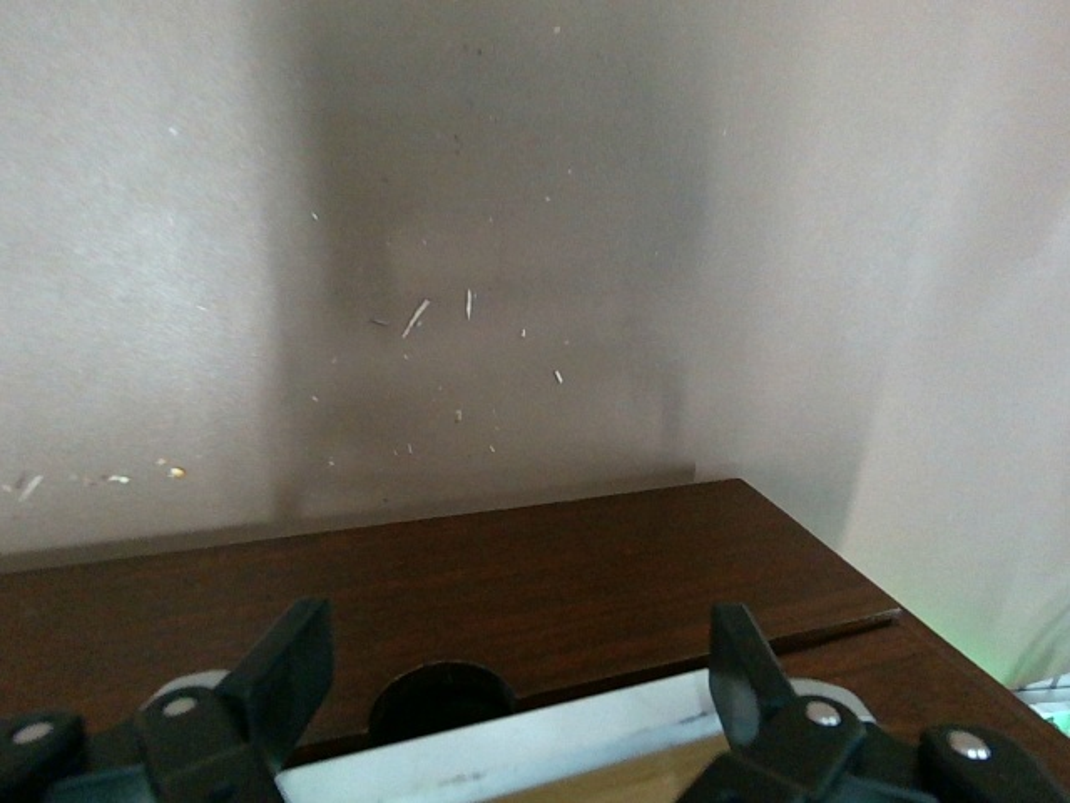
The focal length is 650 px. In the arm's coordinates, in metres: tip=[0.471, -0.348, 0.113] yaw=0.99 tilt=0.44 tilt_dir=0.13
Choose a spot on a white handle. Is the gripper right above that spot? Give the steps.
White handle: pixel (552, 738)
Where the gripper would land: (430, 450)
Error right in the picture ≈ 0.006 m
Error up in the picture ≈ -0.006 m
Picture right, in the arm's axes = (cos(yaw), sin(yaw)) = (cos(0.99), sin(0.99)) = (0.549, 0.836)
Picture up, in the arm's axes = (-sin(yaw), cos(yaw)) = (-0.836, 0.549)
Move = error right · picture right + error up · picture up = 0.006 · (0.549, 0.836) + (-0.006) · (-0.836, 0.549) = (0.008, 0.002) m
New position = tip + move = (0.471, -0.348) + (0.008, 0.002) = (0.479, -0.346) m
Length of the move = √(0.008² + 0.002²) = 0.008 m
Lined up (within 0.02 m)? 0.008 < 0.02, so yes
